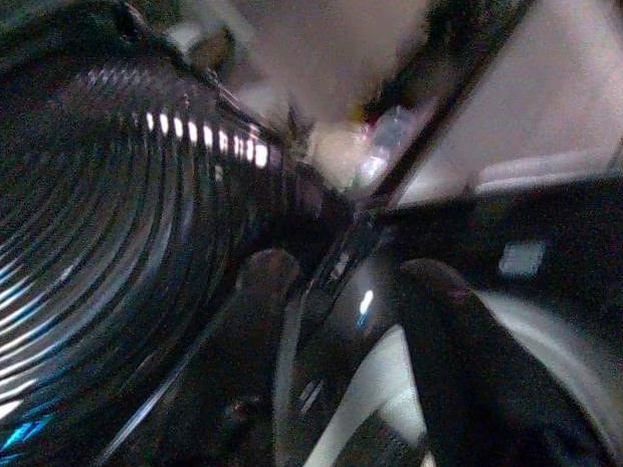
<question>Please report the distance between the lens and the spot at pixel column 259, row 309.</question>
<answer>Roughly 7.6 cm from the viewpoint.</answer>
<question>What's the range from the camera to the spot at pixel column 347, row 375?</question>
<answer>44.3 cm, roughly.</answer>
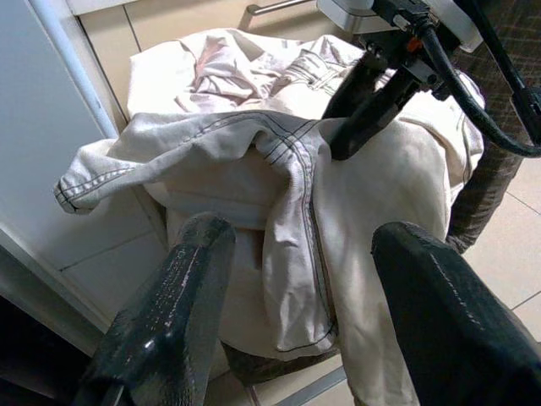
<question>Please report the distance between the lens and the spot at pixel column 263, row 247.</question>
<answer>Roughly 28.2 cm from the viewpoint.</answer>
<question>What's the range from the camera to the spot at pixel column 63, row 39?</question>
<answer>26.1 cm, roughly.</answer>
